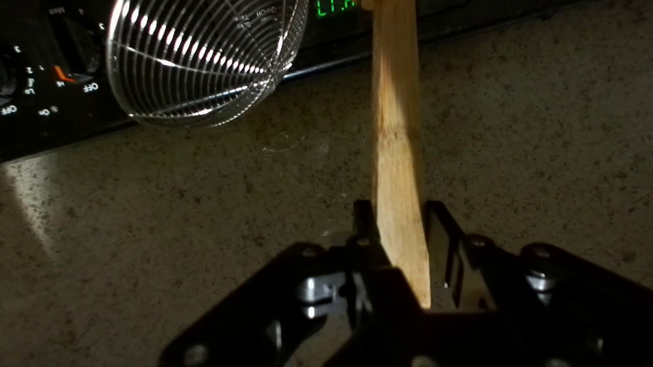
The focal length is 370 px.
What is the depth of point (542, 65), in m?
0.46
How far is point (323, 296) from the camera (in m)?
0.12
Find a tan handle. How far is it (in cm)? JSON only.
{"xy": [398, 171], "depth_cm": 17.4}
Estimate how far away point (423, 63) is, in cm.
45.1
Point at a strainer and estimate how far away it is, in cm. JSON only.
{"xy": [200, 52], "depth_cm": 32.5}
